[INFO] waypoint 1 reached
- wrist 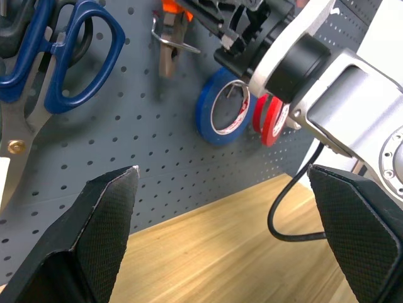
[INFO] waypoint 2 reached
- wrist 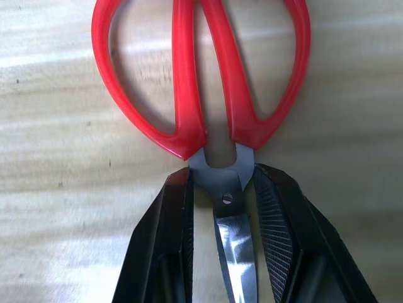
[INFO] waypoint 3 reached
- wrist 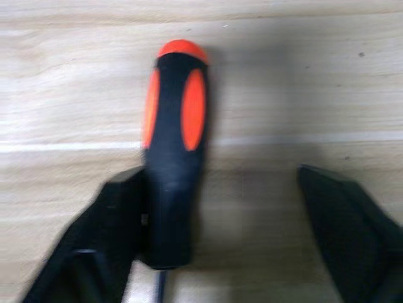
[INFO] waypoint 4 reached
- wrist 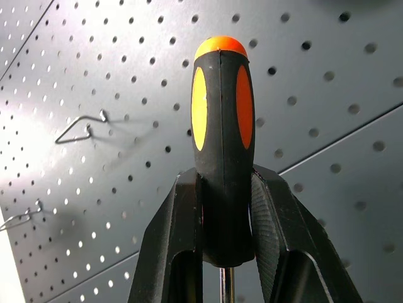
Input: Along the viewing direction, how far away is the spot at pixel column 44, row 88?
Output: approximately 28.8 cm
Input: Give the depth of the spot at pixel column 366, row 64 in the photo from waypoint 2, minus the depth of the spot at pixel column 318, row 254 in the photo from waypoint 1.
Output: -31.5 cm
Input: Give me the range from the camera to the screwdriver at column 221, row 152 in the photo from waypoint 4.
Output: approximately 8.3 cm
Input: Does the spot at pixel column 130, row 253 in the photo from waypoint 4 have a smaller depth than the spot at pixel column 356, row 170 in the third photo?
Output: no
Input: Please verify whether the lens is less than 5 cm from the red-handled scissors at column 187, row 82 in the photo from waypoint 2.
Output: no
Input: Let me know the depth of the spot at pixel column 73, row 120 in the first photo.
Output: approximately 21.1 cm
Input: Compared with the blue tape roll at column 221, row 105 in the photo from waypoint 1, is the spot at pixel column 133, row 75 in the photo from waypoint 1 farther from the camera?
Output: no
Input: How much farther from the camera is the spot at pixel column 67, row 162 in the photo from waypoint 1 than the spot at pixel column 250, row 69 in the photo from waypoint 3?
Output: 10.8 cm
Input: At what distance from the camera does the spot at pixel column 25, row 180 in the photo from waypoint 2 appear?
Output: approximately 10.9 cm
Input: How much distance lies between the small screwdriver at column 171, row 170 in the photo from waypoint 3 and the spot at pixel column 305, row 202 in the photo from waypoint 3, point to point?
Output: approximately 5.2 cm
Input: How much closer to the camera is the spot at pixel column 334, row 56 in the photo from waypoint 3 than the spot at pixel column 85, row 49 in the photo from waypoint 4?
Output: 13.1 cm
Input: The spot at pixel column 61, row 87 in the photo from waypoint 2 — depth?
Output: approximately 11.2 cm
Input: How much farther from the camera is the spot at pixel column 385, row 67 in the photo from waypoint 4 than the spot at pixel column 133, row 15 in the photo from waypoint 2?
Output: 2.8 cm
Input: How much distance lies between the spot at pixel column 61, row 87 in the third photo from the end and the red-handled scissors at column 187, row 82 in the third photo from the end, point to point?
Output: approximately 5.8 cm
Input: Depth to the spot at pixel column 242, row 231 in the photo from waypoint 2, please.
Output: approximately 10.0 cm
